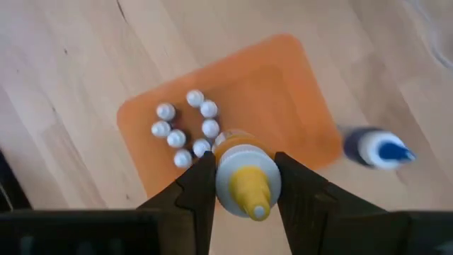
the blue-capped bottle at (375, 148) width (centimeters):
3.0
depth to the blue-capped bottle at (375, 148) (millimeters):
174
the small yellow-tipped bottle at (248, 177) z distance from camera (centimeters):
8.2
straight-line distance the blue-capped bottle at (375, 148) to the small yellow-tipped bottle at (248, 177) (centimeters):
14.1
